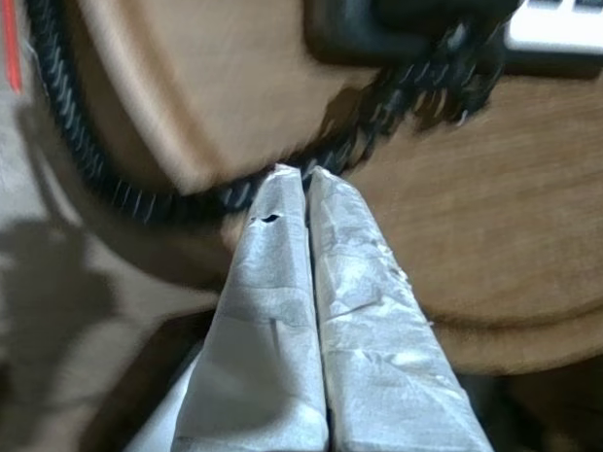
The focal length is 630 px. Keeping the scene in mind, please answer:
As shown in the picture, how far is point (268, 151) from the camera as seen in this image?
0.234 metres

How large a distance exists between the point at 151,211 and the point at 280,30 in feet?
0.290

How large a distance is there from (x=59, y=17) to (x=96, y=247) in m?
0.596

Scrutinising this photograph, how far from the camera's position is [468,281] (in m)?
0.280

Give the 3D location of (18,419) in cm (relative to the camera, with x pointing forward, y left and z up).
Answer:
(74.8, 34.9, -23.9)

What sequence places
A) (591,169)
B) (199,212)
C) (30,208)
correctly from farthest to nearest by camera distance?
(30,208), (591,169), (199,212)

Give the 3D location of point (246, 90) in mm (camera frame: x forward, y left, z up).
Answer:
(236, 21, 51)

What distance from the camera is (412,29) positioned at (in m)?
0.229

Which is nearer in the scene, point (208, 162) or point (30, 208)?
point (208, 162)

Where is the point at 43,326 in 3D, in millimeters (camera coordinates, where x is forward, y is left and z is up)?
(756, 322, -125)

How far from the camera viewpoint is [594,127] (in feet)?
1.015

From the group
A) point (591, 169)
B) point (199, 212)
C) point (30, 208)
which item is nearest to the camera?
point (199, 212)

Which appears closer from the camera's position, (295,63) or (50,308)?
(295,63)

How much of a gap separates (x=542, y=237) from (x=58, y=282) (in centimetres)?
62.5

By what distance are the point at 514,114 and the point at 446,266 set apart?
0.076m

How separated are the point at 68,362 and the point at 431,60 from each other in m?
0.684

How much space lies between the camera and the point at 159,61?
222 millimetres

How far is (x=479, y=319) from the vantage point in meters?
0.283

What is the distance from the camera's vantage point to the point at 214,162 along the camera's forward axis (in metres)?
0.222

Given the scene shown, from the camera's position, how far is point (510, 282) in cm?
29.0

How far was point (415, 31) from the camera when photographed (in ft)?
0.753

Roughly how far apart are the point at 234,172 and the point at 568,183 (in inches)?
6.56
